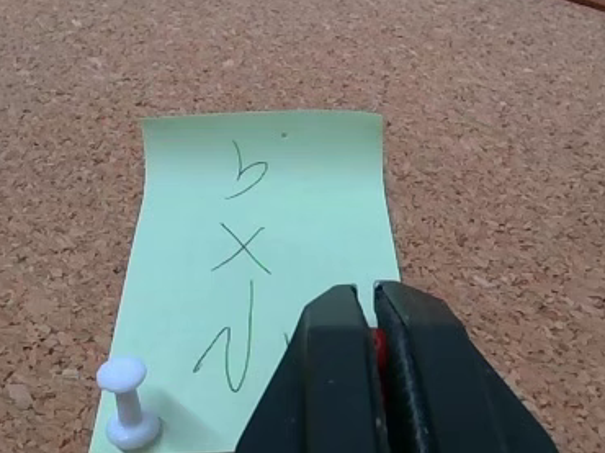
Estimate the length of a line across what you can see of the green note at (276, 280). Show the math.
Actual size ≈ 5.0 cm
Endpoints: (125, 288), (397, 275)
Size in the image = √((397 − 125)² + (288 − 275)²) = 272 px
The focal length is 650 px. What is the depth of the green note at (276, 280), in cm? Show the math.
Distance from the camera = focal length × actual size ÷ size in the image = 650 × 5.0 ÷ 272 = 11.9 cm
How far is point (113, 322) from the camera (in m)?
0.112
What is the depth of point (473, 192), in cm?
13.5
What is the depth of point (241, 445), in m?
0.069
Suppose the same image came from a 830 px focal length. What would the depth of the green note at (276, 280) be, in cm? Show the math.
Distance from the camera = focal length × actual size ÷ size in the image = 830 × 5.0 ÷ 272 = 15.3 cm
